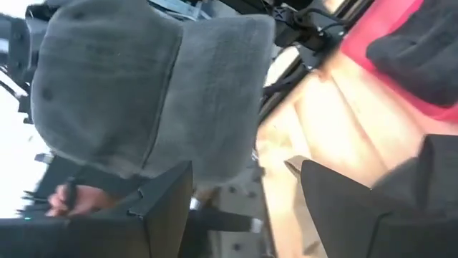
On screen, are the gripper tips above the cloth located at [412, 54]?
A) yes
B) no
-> B
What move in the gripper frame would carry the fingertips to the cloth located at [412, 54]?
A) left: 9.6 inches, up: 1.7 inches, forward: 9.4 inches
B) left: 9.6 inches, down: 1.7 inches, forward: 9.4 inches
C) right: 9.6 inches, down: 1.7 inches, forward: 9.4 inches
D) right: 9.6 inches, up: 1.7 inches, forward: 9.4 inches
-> D
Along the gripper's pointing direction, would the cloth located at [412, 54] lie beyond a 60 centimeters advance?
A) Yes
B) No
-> B
